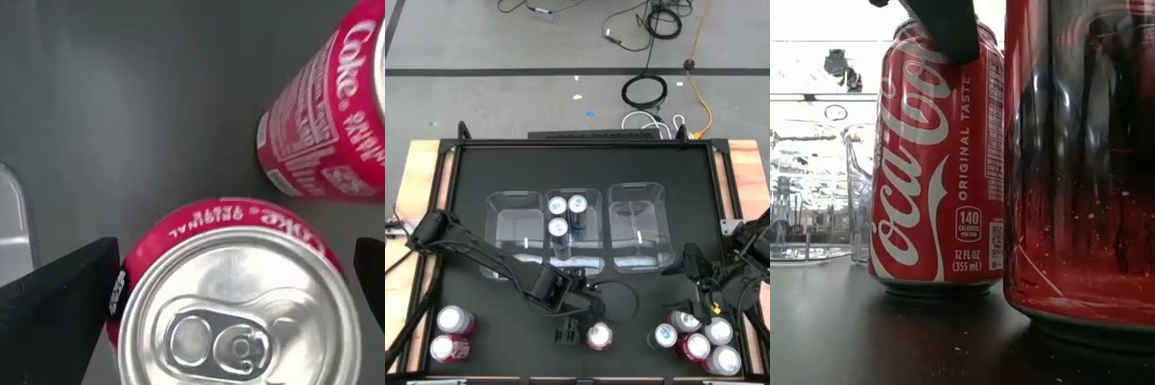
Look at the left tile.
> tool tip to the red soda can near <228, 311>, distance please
~1.7 inches
